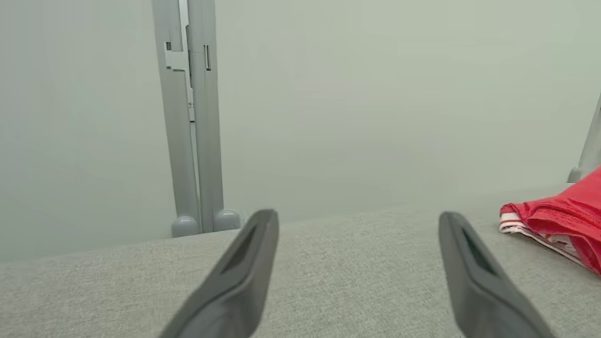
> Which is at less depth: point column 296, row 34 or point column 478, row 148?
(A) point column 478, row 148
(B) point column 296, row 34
(B)
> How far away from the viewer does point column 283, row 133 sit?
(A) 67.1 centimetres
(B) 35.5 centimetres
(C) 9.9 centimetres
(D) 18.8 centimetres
(A)
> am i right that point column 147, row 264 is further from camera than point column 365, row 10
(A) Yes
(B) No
(B)
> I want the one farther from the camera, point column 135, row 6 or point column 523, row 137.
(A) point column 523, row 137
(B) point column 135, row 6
(A)
